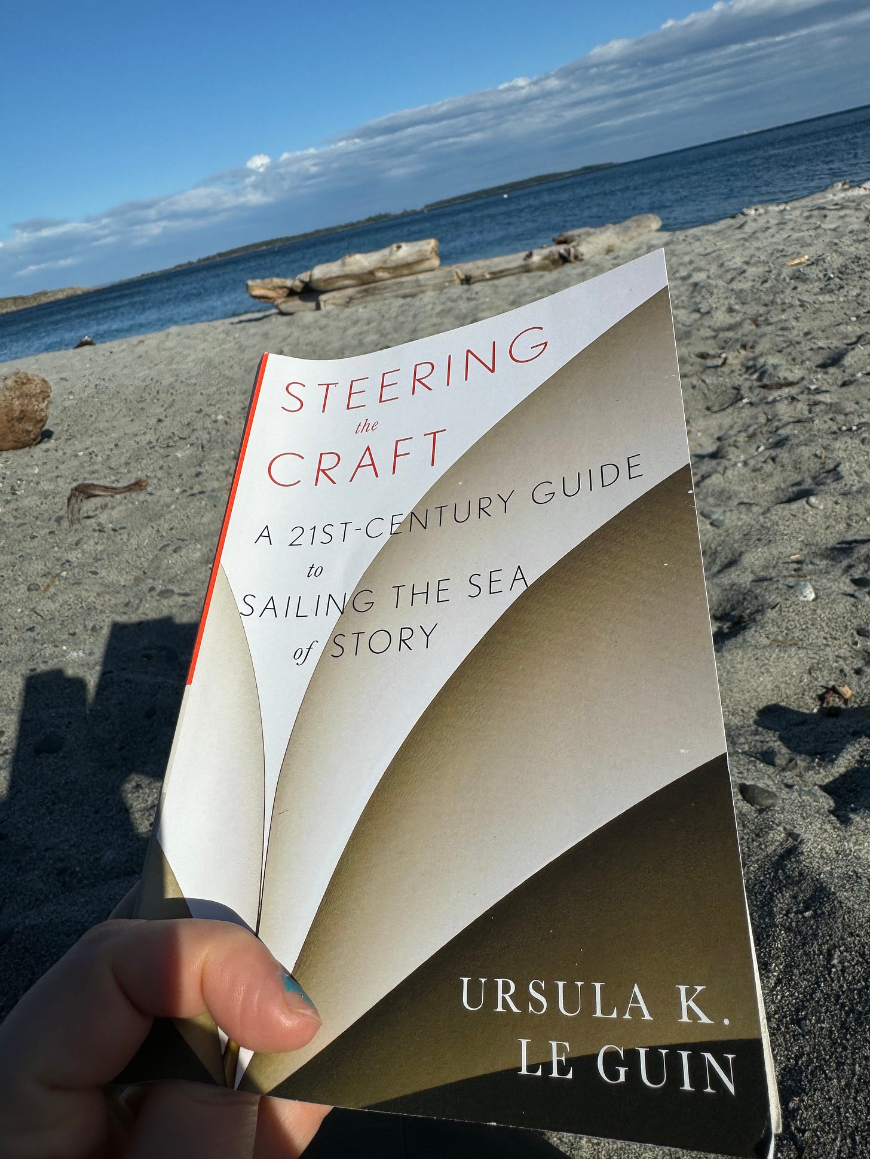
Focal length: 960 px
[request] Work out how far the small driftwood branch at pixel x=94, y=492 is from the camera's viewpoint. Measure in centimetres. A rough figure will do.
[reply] ~343 cm
